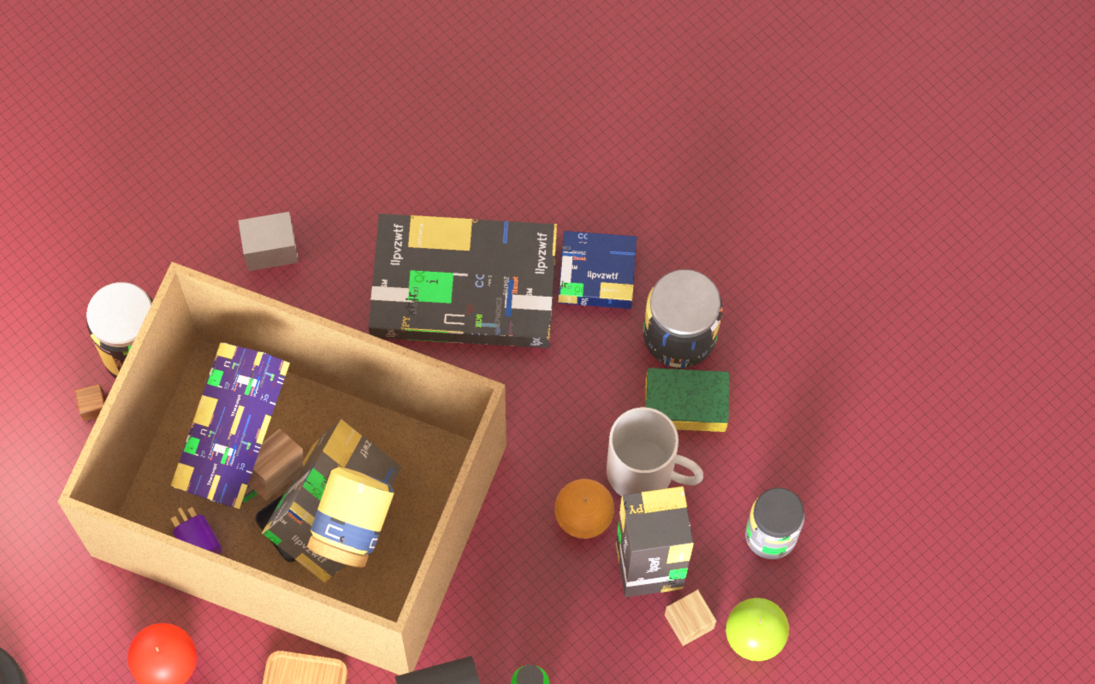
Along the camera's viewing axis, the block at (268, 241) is 2.97 m out.
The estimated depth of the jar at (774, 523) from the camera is 2.81 m.
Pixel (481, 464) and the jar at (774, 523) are 0.34 m apart.
